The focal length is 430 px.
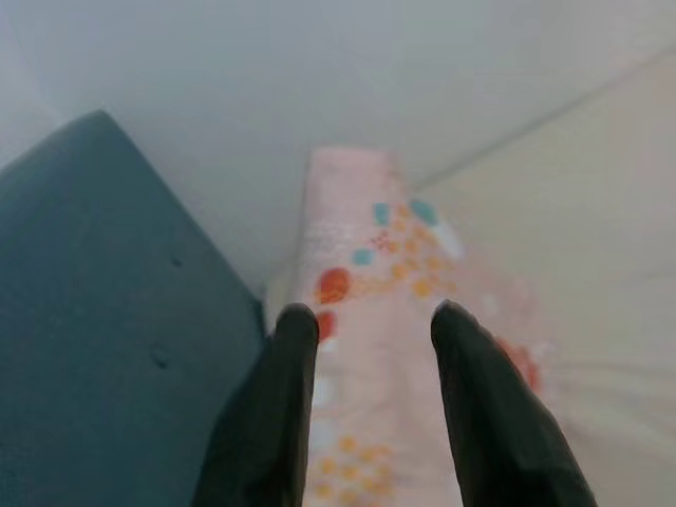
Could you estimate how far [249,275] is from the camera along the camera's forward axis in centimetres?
89.5

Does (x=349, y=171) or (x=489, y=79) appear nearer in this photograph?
(x=349, y=171)

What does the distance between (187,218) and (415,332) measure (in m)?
0.575

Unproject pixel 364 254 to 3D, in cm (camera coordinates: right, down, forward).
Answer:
(1.6, -0.1, 36.0)

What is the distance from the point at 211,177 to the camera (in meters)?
0.826

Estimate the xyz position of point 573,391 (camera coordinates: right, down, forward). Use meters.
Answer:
(0.266, 0.159, 0.516)

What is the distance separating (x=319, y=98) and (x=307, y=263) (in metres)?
0.520

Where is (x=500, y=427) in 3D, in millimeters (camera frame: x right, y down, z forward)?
(24, 26, 67)

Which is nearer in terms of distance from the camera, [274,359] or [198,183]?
[274,359]

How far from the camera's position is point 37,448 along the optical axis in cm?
26.2

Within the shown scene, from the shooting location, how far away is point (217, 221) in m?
0.867

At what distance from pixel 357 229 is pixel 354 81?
519 millimetres

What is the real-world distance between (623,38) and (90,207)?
102.6 centimetres

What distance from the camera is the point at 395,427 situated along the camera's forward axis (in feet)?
0.855

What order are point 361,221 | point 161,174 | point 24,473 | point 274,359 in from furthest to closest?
point 161,174 → point 361,221 → point 24,473 → point 274,359

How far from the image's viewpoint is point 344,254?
362 mm

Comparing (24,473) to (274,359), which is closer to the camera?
(274,359)

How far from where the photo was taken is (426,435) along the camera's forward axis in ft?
0.880

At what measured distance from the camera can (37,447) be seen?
0.263m

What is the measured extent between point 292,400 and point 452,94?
89.3cm

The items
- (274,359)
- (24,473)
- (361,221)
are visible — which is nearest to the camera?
(274,359)

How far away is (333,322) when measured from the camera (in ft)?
1.023

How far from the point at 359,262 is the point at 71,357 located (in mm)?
231
